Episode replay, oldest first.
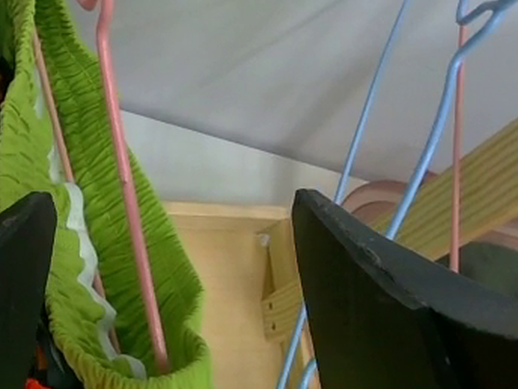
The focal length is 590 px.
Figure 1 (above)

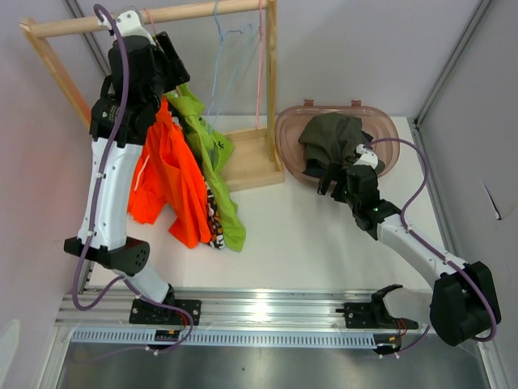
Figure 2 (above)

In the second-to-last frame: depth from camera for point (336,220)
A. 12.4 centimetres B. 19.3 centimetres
A. 12.4 centimetres
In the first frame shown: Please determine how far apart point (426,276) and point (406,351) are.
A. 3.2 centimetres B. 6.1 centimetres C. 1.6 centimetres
C. 1.6 centimetres
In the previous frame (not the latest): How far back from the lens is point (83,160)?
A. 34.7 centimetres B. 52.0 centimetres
A. 34.7 centimetres
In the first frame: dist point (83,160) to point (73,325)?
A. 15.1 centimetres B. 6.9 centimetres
A. 15.1 centimetres
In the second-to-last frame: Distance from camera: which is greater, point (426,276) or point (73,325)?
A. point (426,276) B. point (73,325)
B. point (73,325)
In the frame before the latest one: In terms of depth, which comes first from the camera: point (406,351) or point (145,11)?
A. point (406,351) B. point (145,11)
A. point (406,351)
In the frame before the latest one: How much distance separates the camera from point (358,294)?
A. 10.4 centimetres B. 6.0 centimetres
A. 10.4 centimetres
